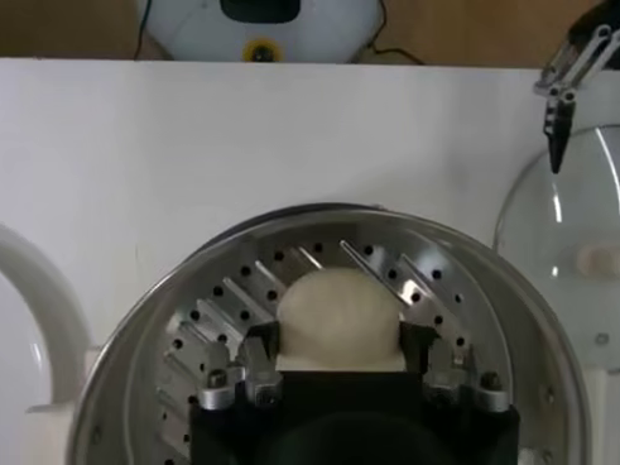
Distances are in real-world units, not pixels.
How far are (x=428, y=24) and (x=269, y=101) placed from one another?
2.991 feet

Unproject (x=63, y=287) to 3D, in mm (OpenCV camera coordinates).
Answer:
(-244, 54, 413)

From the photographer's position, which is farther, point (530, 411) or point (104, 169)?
point (104, 169)

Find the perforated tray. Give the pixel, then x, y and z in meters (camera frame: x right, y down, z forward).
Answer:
(467, 343), at (0.117, 0.082, 0.302)

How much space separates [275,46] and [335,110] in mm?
504

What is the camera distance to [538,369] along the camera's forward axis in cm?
27.1

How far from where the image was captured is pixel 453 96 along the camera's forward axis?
441 mm

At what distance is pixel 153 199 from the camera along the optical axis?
415mm

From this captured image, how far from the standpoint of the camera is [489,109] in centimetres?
44.6

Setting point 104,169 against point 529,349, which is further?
point 104,169

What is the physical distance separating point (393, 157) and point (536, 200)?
0.560 feet

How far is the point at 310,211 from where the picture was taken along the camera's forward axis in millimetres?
218

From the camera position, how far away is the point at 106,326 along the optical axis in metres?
0.420

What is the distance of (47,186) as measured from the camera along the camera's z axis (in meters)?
0.404

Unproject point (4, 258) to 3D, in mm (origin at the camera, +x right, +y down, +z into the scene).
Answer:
(-297, 25, 405)

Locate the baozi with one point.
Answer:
(340, 316)

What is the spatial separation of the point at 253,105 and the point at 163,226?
15.2 centimetres

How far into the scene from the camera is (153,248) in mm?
418

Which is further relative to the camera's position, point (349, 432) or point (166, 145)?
point (166, 145)
